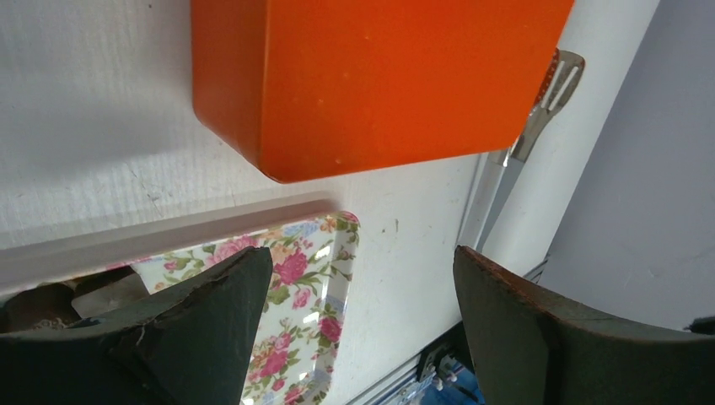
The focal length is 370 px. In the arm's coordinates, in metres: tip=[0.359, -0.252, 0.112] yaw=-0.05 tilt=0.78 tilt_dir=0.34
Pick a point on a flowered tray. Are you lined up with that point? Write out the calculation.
Flowered tray: pixel (311, 244)
Spot straight below the gripper: (250, 168)
Gap right in the image ≈ 0.032 m
Gap up in the image ≈ -0.073 m
Image right, in the arm's axes = (cos(yaw), sin(yaw)) = (cos(-0.05), sin(-0.05)) = (0.999, -0.050)
Image up, in the arm's axes = (-sin(yaw), cos(yaw)) = (0.050, 0.999)
Move = gap right * image right + gap up * image up = 0.032 * (0.999, -0.050) + (-0.073) * (0.050, 0.999) = (0.028, -0.075) m
Goal = tip + move = (0.359, -0.252) + (0.028, -0.075) = (0.387, -0.327) m
Length of the move = sqrt(0.028^2 + (-0.075)^2) = 0.080 m
Lined up (within 0.02 m)? 0.080 >= 0.02, so no
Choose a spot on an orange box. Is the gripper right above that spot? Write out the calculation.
Orange box: pixel (346, 86)
Spot straight below the gripper: (250, 168)
Gap right in the image ≈ 0.015 m
Gap up in the image ≈ 0.058 m
Image right, in the arm's axes = (cos(yaw), sin(yaw)) = (cos(-0.05), sin(-0.05)) = (0.999, -0.050)
Image up, in the arm's axes = (-sin(yaw), cos(yaw)) = (0.050, 0.999)
Move = gap right * image right + gap up * image up = 0.015 * (0.999, -0.050) + 0.058 * (0.050, 0.999) = (0.018, 0.057) m
Goal = tip + move = (0.359, -0.252) + (0.018, 0.057) = (0.377, -0.195) m
Length of the move = sqrt(0.018^2 + 0.057^2) = 0.060 m
Lined up (within 0.02 m)? 0.060 >= 0.02, so no
